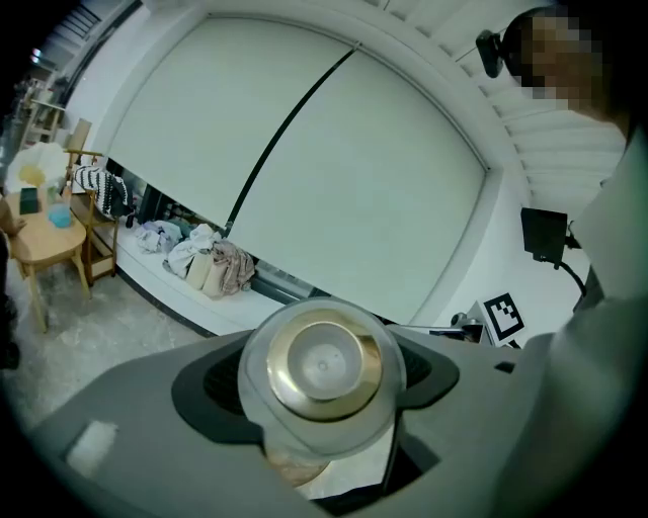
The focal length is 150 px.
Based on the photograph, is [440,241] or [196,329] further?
[440,241]

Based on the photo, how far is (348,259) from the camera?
3.598 ft

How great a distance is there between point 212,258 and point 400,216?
1298mm

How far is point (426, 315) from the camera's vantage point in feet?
4.045

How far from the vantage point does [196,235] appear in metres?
0.803

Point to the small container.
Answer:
[325, 365]

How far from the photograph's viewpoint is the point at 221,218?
89.0 cm

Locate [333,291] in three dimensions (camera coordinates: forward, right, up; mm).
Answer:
(1146, 76, -275)

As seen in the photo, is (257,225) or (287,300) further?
(287,300)

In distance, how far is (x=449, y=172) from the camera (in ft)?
3.381

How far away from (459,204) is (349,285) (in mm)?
1289

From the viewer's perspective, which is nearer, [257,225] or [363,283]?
[257,225]

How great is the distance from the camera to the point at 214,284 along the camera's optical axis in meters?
0.770

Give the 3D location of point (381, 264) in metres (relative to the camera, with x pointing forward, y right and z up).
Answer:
(1.145, 0.447, -0.068)

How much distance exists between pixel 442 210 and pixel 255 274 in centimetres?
173.3

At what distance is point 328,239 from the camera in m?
1.040

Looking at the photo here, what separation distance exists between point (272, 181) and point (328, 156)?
15.70 inches

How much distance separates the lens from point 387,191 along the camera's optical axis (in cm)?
101.1
